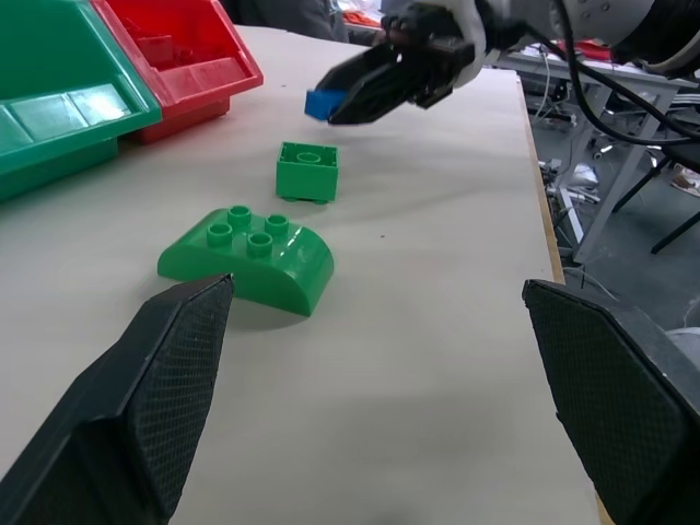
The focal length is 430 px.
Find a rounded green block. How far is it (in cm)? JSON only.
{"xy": [278, 261], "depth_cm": 15.3}
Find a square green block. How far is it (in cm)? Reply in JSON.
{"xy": [307, 166], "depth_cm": 22.1}
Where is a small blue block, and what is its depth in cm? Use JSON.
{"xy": [322, 103], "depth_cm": 29.5}
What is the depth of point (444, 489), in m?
0.108
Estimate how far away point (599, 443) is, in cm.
7.2
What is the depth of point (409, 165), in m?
0.286
